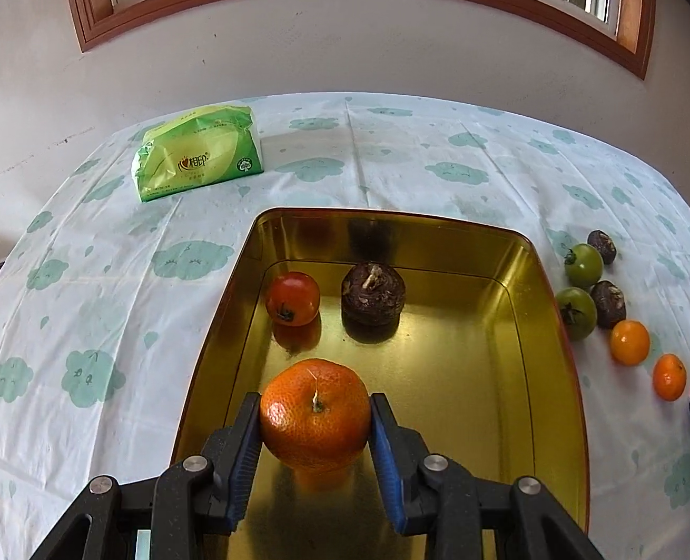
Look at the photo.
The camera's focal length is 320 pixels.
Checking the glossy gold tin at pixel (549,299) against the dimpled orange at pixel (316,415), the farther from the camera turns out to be the glossy gold tin.
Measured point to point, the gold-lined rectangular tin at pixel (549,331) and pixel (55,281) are 405 millimeters apart.
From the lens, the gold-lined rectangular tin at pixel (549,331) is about 154 millimeters away.
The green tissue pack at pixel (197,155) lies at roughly 282 millimeters from the camera.
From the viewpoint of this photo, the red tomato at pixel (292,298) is 179 millimeters away.
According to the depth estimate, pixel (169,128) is 268 millimeters from the camera.
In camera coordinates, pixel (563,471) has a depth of 109 millimeters.
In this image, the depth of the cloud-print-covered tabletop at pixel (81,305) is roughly 206 millimeters.
